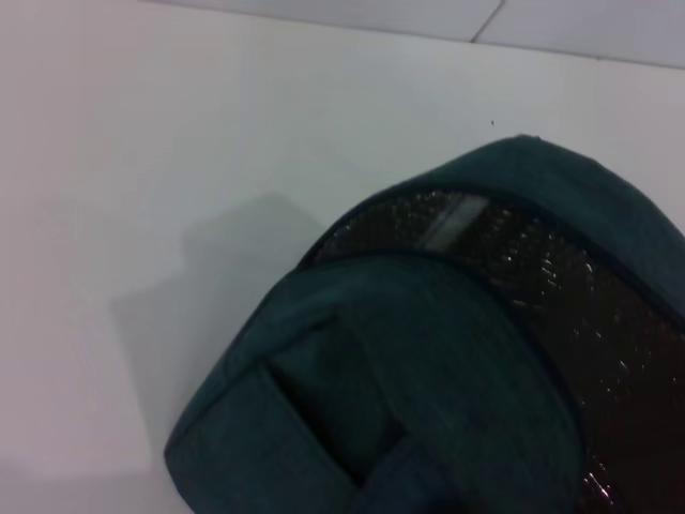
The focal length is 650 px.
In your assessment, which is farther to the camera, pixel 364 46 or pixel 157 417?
pixel 364 46

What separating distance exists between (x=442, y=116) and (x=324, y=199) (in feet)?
0.386

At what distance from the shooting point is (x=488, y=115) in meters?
0.460

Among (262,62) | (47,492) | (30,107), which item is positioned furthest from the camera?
(262,62)

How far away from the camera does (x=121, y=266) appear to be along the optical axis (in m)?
0.320

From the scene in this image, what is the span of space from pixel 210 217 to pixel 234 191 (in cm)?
2.3

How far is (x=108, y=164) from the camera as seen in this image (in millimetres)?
338

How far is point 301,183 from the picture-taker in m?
0.379

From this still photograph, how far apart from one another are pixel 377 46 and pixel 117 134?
0.624 feet

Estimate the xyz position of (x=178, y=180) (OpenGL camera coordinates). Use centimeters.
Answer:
(-8.4, 4.3, -35.0)

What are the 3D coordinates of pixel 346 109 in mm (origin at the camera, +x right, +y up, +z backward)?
(7, 95, -413)

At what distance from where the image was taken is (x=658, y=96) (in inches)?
21.29

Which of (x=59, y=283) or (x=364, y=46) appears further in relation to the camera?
(x=364, y=46)

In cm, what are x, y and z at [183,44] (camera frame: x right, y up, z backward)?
(-8.9, 12.7, -38.5)

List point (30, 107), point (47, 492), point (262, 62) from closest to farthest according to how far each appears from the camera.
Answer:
point (47, 492)
point (30, 107)
point (262, 62)

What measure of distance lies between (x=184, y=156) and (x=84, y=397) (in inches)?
5.42

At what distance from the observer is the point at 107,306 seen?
0.310 meters

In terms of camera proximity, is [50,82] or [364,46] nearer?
[50,82]

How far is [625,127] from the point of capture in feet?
1.673

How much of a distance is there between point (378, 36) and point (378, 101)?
2.11 inches

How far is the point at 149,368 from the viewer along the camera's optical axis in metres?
0.306

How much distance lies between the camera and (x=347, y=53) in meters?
0.432

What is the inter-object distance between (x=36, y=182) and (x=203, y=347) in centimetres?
11.4
